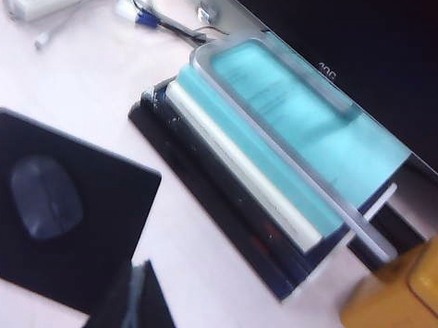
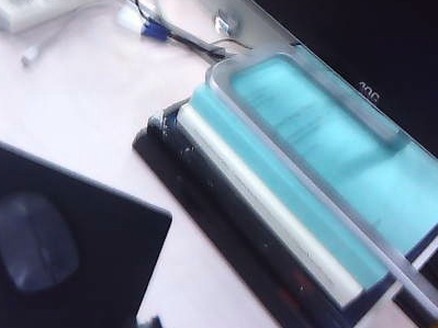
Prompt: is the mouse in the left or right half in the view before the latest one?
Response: left

